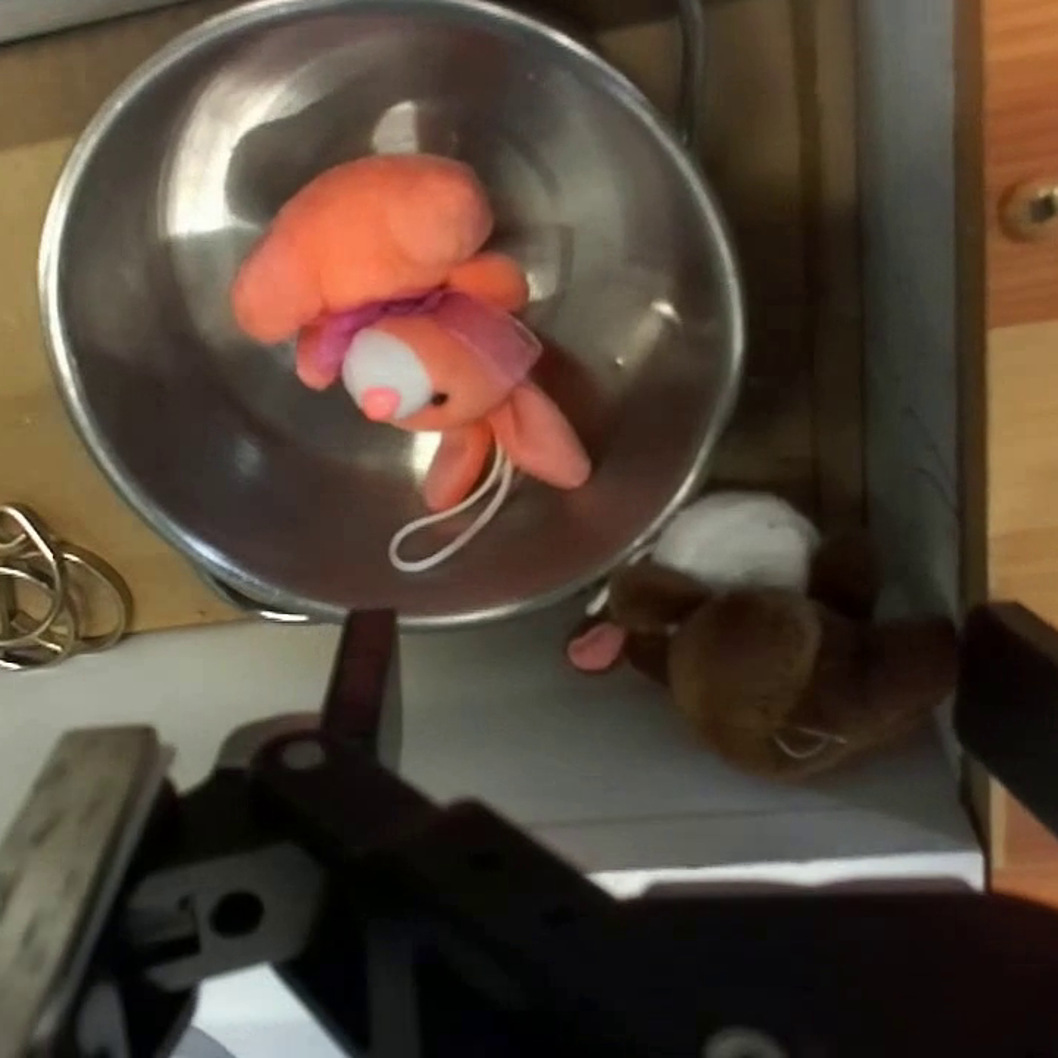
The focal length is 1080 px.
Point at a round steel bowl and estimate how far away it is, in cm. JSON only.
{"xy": [157, 428], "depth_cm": 22.0}
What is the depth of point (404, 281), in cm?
20.0
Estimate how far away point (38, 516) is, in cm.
28.0
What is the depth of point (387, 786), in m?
0.10
